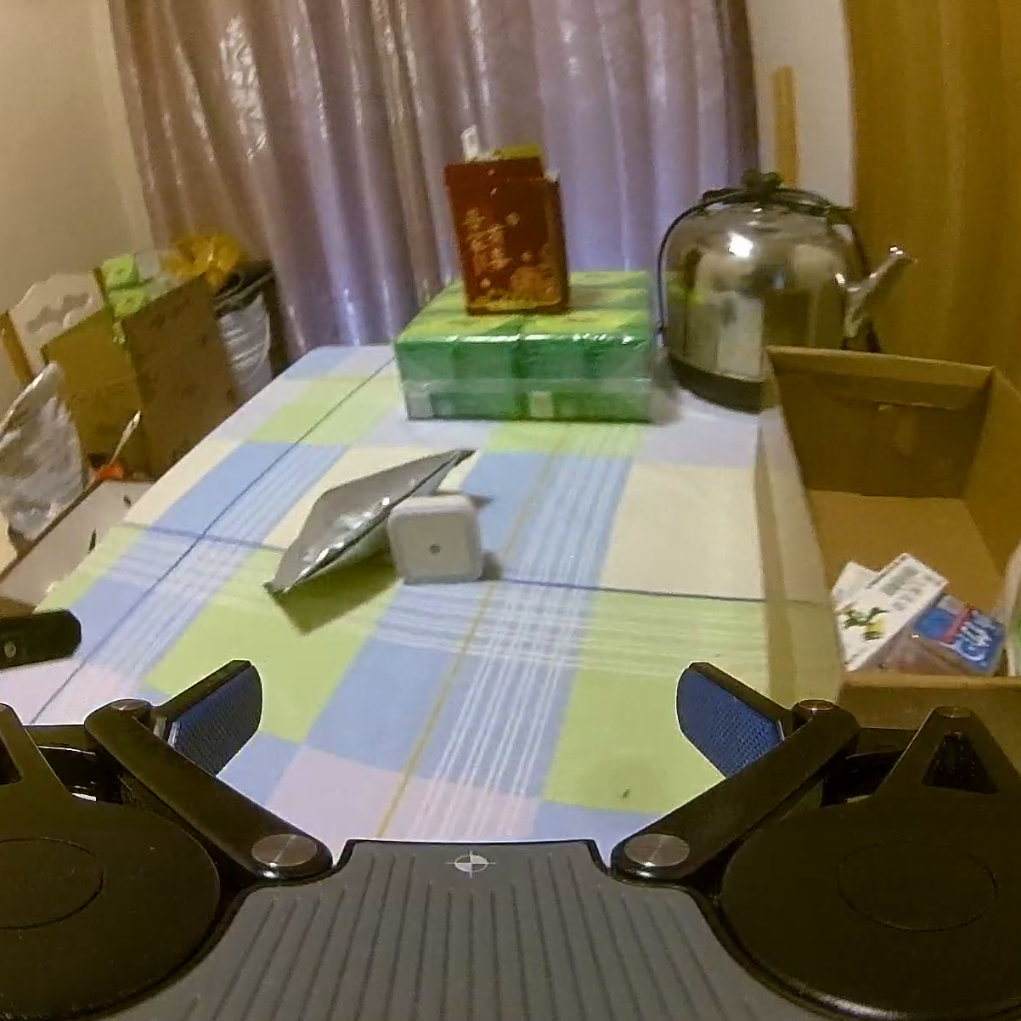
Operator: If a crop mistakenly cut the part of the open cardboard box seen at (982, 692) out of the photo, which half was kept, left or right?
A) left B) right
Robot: A) left
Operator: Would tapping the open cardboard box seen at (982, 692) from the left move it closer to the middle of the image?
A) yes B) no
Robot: B) no
